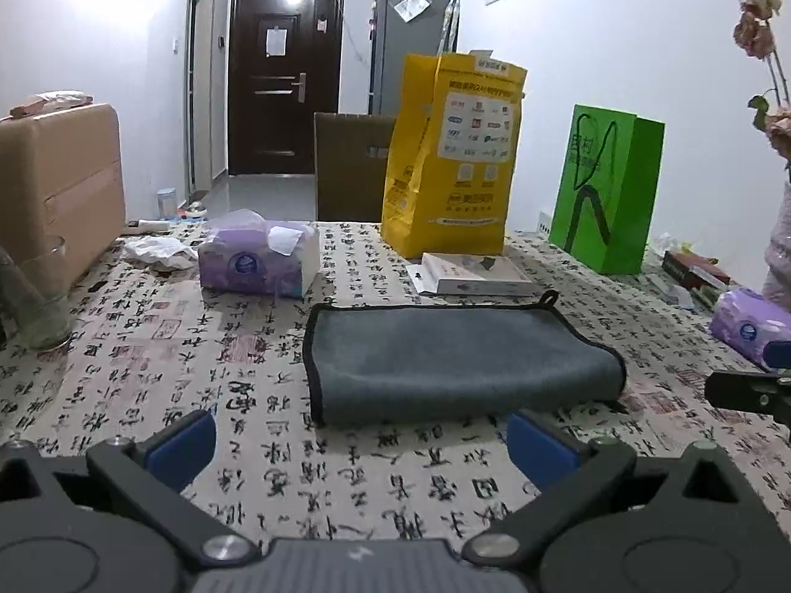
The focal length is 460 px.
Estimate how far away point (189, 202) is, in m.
3.57
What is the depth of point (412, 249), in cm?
67.4
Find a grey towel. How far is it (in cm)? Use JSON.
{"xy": [457, 358], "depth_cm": 40.6}
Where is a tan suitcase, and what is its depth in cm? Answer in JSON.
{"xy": [53, 180], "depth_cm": 43.4}
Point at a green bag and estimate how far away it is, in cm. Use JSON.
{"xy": [607, 194], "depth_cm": 65.6}
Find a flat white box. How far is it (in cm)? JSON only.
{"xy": [472, 275], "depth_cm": 57.9}
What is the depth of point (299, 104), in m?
4.36
